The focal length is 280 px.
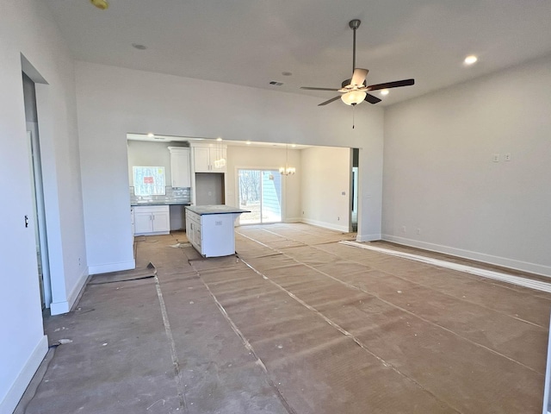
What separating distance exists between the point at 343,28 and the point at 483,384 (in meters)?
3.57

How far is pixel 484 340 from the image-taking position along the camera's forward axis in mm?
2365

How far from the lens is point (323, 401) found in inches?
66.9

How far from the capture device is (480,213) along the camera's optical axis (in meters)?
4.73

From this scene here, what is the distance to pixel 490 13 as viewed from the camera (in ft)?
9.46

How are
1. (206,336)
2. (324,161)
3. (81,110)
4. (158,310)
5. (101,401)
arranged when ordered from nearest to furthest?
(101,401) → (206,336) → (158,310) → (81,110) → (324,161)

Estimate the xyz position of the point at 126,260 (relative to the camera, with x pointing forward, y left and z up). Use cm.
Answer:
(445, 240, -86)

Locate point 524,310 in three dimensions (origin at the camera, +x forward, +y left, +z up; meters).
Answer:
(2.90, -2.63, -1.09)

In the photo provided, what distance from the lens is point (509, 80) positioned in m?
4.27

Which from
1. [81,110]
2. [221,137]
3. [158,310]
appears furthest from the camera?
[221,137]

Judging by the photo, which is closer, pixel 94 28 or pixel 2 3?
pixel 2 3

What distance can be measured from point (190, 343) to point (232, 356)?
0.43m

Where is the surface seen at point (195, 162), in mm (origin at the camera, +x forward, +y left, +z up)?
(8180, 2366, 1317)

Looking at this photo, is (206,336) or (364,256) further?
(364,256)

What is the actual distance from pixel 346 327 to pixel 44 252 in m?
3.16

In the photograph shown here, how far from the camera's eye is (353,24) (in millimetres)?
3066

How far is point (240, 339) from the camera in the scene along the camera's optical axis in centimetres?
240

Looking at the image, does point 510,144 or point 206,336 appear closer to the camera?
point 206,336

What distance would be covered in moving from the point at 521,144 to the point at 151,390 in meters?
5.58

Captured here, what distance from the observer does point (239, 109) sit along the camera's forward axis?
507 centimetres

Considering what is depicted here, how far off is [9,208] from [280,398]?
2.14 m

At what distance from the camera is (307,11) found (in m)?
2.87

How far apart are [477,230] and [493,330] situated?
2833mm
